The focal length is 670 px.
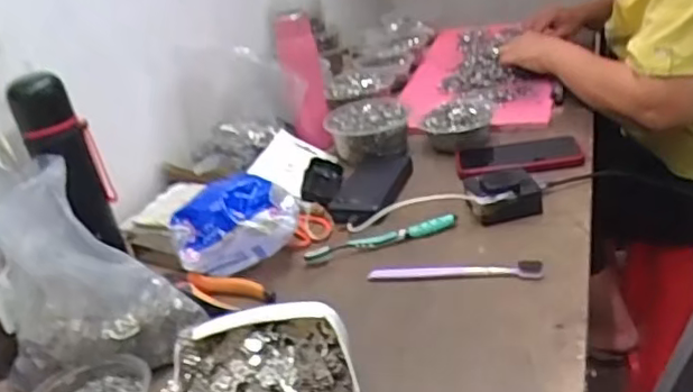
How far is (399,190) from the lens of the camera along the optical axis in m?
0.96

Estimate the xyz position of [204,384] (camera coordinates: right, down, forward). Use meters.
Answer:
(-0.115, 0.153, 0.544)

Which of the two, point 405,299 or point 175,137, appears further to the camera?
point 175,137

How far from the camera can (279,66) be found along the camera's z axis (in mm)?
1064

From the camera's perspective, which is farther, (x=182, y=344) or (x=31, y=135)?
(x=31, y=135)

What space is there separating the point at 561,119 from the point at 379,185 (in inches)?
11.56

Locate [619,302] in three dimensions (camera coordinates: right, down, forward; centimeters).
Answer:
(52.2, 20.4, 127.8)

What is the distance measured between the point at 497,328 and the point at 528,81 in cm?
61.7

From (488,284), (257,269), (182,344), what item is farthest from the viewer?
(257,269)

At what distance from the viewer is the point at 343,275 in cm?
74.6

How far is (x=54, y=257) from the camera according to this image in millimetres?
569

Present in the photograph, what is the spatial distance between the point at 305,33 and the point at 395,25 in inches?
20.85

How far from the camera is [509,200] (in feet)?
2.57

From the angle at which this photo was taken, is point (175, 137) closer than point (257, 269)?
No

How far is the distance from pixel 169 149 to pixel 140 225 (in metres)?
0.21

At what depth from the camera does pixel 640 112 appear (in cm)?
93.3

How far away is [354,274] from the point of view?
0.74 metres

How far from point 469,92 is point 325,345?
737mm

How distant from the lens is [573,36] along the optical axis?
4.037ft

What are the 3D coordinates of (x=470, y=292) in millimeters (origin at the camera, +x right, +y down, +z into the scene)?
(128, 99, 688)

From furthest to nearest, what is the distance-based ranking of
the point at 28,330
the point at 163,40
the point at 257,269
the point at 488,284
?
the point at 163,40 → the point at 257,269 → the point at 488,284 → the point at 28,330

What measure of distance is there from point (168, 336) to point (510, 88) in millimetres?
746

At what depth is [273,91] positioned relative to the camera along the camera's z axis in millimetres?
1060
